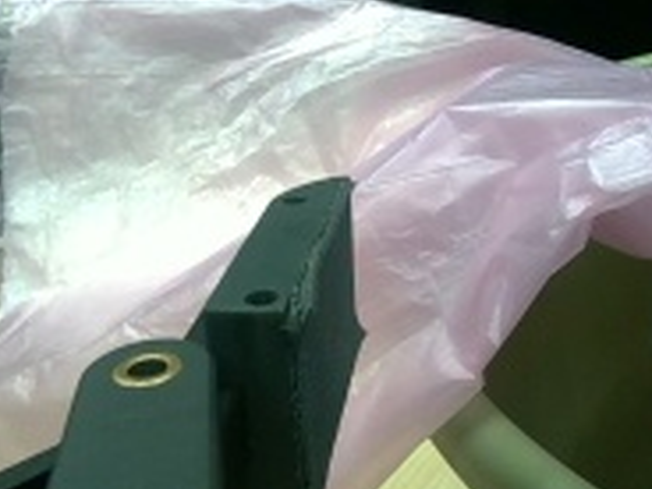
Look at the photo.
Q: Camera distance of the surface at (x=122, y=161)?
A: Estimated at 18.6 centimetres.
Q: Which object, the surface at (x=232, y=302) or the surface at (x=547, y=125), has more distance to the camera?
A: Looks like the surface at (x=547, y=125).
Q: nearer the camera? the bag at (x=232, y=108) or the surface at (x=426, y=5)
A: Closer: the bag at (x=232, y=108)
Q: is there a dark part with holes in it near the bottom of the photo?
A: yes, there is
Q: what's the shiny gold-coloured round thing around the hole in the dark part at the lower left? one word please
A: ring
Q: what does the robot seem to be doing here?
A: it seems to be handling a thin, crinkly sheet of plastic.
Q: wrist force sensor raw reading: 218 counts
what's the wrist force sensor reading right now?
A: 218 counts
